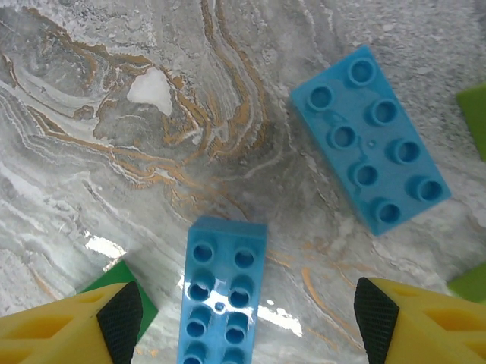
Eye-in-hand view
**Question:** In a list sorted by increasing x-coordinate, would an object exactly at the image centre come after or before the green brick near 118,274?
**Answer:** After

**Question:** If the aim is to nudge the green brick near 118,274 so it ends up further from the small blue brick near 351,111, should the gripper contact the green brick near 118,274 on its left or right side from the camera's perspective?
**Answer:** Right

